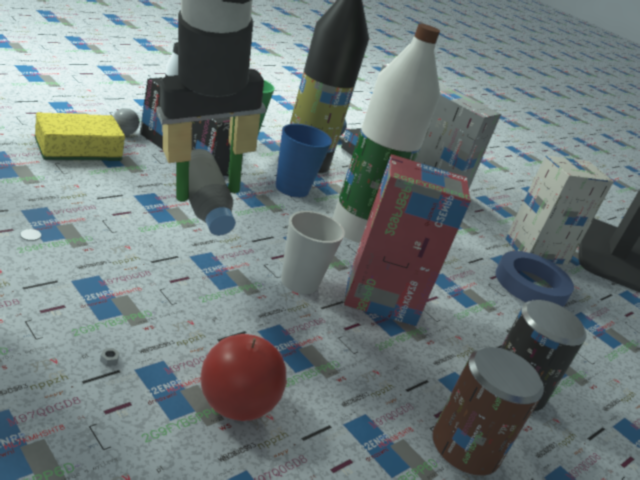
(1) So how far away from us is the box at (558, 208) in this picture?
Solution: about 1037 mm
(2) Tell me: the point at (638, 267) or the point at (64, 157), which is nearer the camera?
Solution: the point at (64, 157)
(3) Depth estimate for the can at (546, 342), please.
Solution: about 722 mm
(4) How much farther off is the point at (105, 27) than the cup at (309, 252)?
Solution: about 684 mm
(5) The point at (477, 431) and the cup at (309, 252): distance?
Solution: about 286 mm
(6) Estimate the true distance between the box at (558, 208) and the point at (322, 150).
Solution: about 371 mm
(7) Judging from the image, how far is the can at (546, 342) from the point at (332, 45)?
Solution: about 561 mm
